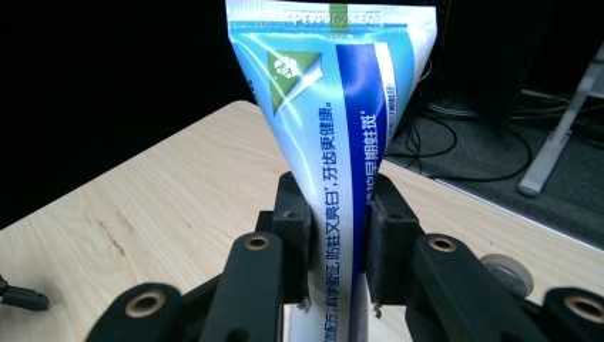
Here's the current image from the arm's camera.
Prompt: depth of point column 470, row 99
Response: 153.2 centimetres

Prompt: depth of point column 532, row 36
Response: 106.0 centimetres

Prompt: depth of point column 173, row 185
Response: 47.1 centimetres

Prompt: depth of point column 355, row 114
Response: 7.5 centimetres

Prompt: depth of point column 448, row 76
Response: 165.9 centimetres

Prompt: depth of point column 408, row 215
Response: 7.5 centimetres

